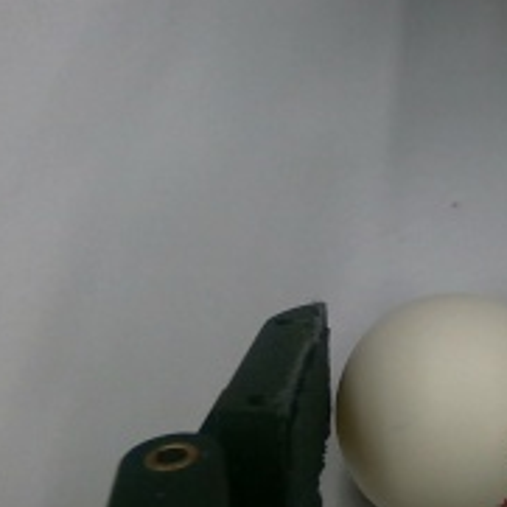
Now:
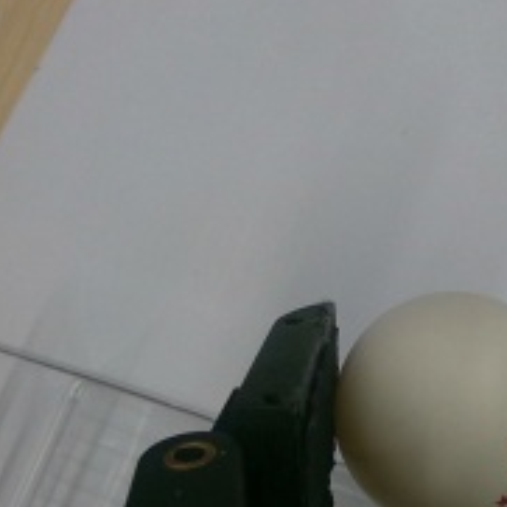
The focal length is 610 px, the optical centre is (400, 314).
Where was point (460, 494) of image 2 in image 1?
moved
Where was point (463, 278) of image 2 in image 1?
out of view
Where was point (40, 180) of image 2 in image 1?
out of view
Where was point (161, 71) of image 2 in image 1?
out of view
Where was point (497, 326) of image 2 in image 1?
moved
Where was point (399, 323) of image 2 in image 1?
moved
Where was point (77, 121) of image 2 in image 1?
out of view
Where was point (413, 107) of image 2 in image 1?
out of view
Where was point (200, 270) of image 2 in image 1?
out of view
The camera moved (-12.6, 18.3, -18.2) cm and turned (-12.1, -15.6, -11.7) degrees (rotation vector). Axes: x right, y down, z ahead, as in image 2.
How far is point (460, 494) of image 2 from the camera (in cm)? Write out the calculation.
In image 1: it moved, so can't triangulate
Depth by eye ≈ 7.6 cm
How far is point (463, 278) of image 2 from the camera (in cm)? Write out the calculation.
In image 1: out of view, so can't triangulate
Depth by eye ≈ 28.8 cm
